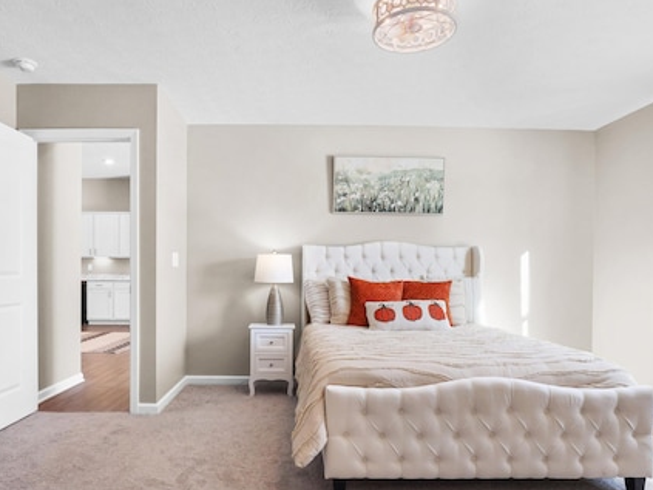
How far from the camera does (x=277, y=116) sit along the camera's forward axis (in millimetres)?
4219

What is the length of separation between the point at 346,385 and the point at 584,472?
1.18m

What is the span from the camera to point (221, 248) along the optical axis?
4.37m

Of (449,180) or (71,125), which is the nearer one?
(71,125)

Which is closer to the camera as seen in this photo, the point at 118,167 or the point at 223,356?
the point at 223,356

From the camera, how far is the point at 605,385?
2324 mm

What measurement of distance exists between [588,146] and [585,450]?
132 inches

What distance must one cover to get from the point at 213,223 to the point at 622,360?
382 cm

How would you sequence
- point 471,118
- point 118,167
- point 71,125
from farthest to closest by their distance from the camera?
1. point 118,167
2. point 471,118
3. point 71,125

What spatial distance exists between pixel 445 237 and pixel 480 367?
234 centimetres

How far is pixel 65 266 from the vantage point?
4094 mm

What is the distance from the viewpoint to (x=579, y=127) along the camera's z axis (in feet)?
15.2

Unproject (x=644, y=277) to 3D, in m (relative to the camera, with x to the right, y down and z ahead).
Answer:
(2.57, 0.27, 4.02)

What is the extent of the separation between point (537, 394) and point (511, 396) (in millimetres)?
122

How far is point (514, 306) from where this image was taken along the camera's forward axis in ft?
15.0

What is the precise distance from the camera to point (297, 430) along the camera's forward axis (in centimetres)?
229

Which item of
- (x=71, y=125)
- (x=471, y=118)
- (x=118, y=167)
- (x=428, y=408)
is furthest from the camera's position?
(x=118, y=167)

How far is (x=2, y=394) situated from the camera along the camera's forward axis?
2894 mm

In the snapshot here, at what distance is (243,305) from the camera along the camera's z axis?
4.36 meters

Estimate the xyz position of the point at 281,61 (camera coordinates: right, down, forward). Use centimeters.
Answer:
(-30, -118, 307)

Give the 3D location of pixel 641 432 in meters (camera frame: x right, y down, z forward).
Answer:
(1.47, 0.88, 2.28)

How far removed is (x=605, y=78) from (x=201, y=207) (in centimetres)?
334

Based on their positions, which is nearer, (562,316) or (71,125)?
(71,125)
